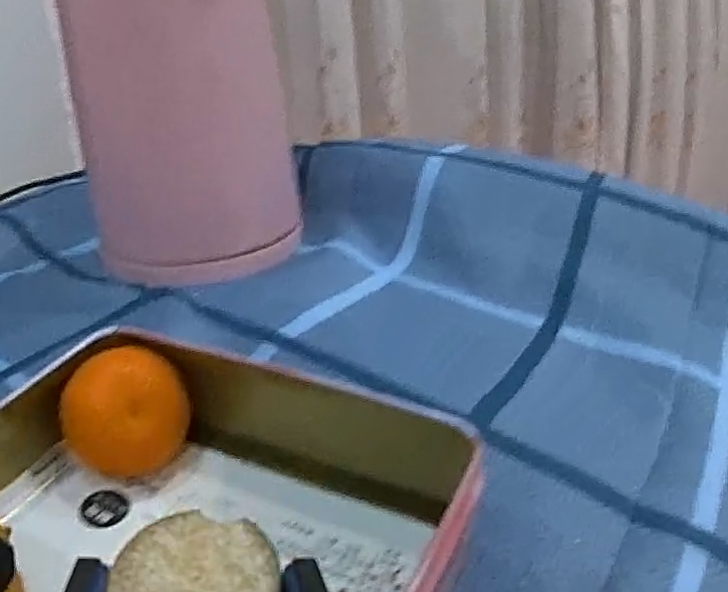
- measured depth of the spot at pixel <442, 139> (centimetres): 124.0
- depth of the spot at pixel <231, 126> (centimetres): 33.7
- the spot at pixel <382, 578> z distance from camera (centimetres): 17.5
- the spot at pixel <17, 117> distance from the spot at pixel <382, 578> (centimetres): 100.0
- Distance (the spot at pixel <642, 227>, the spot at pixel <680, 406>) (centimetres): 12.2
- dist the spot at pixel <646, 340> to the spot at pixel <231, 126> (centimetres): 25.1
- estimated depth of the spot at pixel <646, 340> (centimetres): 30.3
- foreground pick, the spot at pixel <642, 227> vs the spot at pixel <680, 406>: spot at pixel <680, 406>
